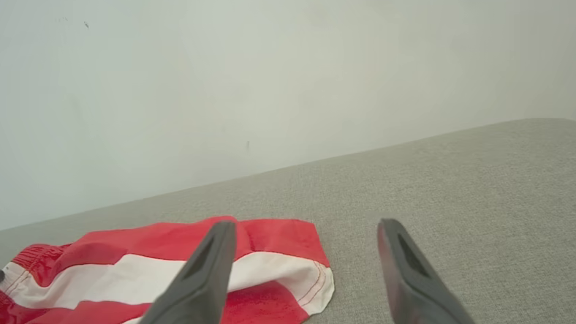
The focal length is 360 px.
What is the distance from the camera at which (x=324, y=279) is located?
0.818 ft

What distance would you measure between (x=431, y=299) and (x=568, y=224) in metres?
0.251

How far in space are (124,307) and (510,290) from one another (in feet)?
0.893

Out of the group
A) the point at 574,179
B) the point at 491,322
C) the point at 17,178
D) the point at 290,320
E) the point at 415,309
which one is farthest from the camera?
the point at 17,178

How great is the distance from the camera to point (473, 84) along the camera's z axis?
593 millimetres

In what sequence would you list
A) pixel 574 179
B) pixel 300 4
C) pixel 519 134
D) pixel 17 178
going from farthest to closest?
pixel 17 178 > pixel 300 4 > pixel 519 134 > pixel 574 179

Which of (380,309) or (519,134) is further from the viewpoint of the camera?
(519,134)

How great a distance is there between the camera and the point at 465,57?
1.906 ft

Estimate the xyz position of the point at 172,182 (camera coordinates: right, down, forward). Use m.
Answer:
(-0.222, 0.041, 0.709)

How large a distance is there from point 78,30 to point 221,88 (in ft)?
0.780

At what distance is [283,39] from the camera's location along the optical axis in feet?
1.976

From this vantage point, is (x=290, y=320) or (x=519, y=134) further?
(x=519, y=134)

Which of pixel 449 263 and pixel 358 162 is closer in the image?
pixel 449 263

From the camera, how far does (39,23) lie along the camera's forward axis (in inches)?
24.86

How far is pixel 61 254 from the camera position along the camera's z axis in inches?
12.29

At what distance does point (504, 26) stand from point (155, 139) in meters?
0.609

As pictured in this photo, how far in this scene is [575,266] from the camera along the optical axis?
213 millimetres

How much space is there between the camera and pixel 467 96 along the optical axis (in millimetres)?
600

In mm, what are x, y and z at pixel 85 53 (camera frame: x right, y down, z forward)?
(-329, -174, 641)

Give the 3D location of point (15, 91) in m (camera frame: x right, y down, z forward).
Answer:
(-0.470, -0.120, 0.674)

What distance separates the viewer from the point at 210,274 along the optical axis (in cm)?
8.7

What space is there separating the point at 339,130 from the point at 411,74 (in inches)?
5.86

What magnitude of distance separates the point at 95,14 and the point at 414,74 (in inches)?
20.20
